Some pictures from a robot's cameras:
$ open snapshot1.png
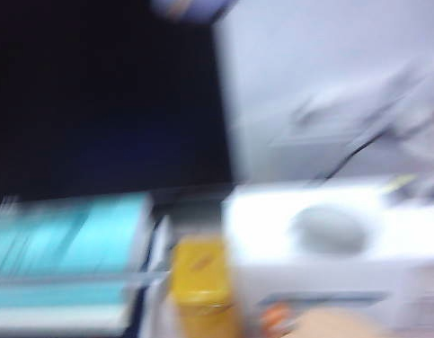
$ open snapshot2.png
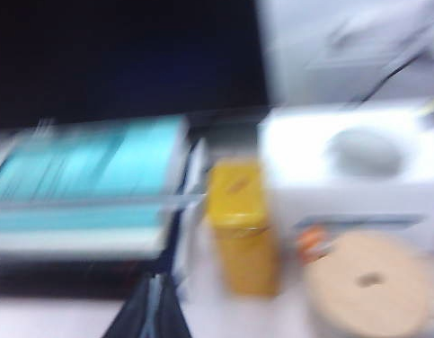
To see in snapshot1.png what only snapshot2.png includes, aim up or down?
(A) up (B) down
(B) down
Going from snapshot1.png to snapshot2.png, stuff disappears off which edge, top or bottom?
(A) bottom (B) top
(B) top
